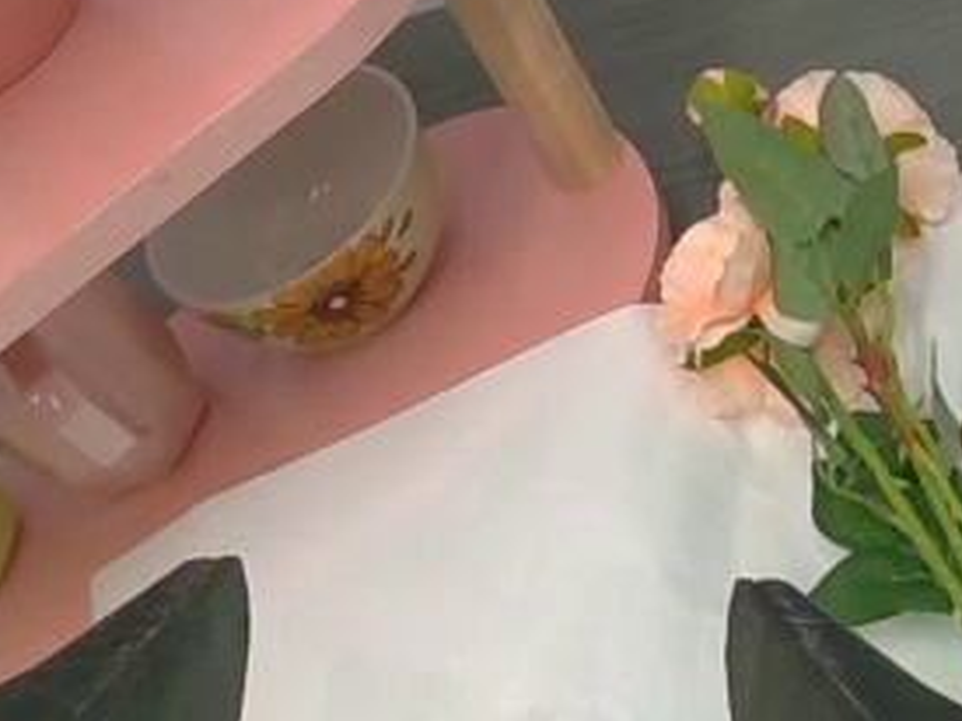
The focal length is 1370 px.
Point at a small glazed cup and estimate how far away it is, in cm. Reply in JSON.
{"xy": [309, 246], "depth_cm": 47.5}
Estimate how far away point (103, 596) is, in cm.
51.8
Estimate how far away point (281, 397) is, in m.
0.532
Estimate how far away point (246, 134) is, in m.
0.363
